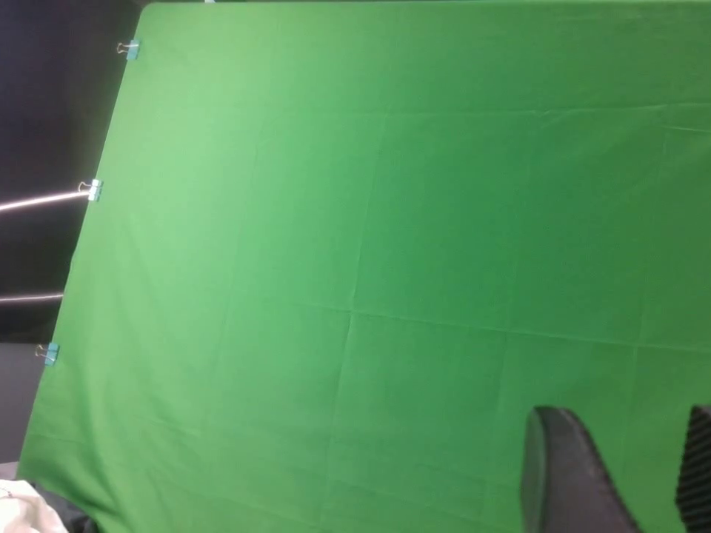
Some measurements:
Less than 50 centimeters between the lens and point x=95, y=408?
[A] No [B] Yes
A
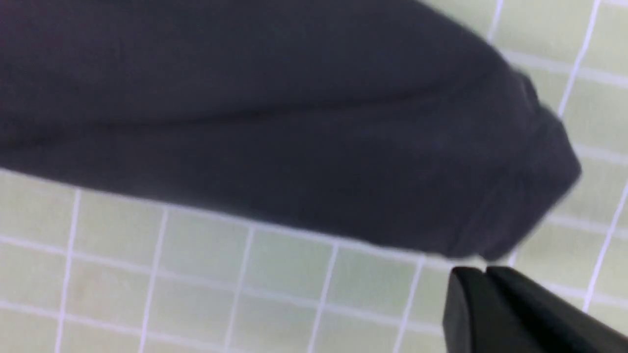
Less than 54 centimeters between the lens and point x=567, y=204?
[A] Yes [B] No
A
